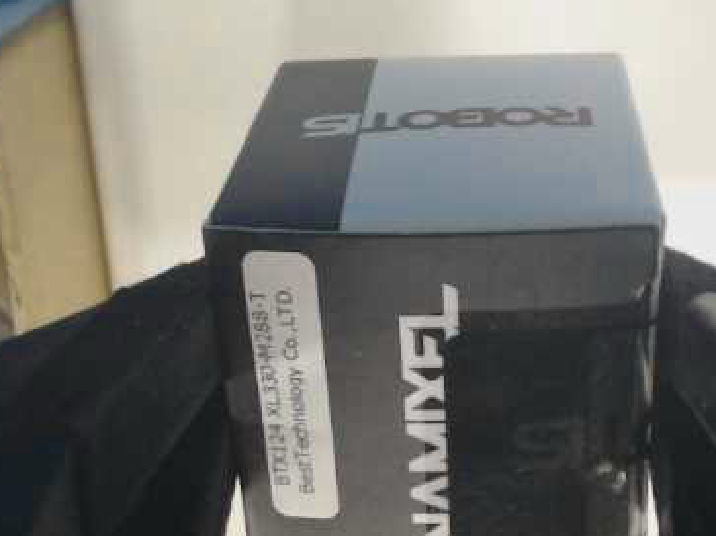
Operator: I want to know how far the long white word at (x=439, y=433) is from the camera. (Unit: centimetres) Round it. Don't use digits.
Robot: fourteen centimetres
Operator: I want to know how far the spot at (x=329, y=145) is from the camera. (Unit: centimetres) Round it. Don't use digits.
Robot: fifteen centimetres
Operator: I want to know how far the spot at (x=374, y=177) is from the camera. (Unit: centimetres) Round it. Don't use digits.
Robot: fourteen centimetres
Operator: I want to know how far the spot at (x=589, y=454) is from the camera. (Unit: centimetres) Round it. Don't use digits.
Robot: fourteen centimetres
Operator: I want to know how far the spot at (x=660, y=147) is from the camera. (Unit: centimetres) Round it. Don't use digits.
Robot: twenty-three centimetres
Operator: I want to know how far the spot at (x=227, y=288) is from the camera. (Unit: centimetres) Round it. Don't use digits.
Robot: thirteen centimetres
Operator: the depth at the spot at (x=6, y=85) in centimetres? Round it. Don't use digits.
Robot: eighteen centimetres
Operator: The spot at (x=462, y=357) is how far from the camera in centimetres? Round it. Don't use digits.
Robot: thirteen centimetres
